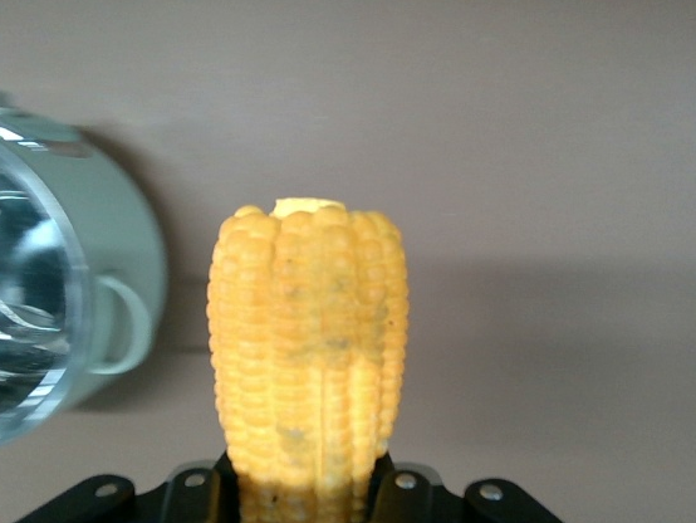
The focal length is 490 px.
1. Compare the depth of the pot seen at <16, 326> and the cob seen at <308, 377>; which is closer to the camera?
cob
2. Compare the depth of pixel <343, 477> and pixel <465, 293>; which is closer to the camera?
pixel <343, 477>
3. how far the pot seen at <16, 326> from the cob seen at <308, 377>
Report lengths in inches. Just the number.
16.7
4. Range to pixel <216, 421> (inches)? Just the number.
18.6
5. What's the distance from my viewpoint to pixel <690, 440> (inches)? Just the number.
17.3
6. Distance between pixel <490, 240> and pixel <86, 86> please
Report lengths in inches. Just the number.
15.2
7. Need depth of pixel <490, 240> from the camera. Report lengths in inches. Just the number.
16.8
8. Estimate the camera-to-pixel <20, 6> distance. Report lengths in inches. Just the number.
16.9
